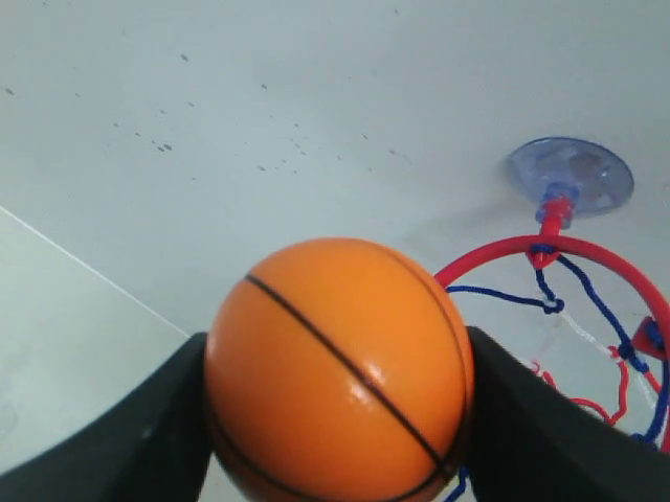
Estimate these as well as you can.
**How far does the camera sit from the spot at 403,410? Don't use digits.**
Nine centimetres.

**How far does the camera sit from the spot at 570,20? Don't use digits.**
Fourteen centimetres.

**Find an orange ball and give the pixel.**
339,368

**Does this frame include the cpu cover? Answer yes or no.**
No.

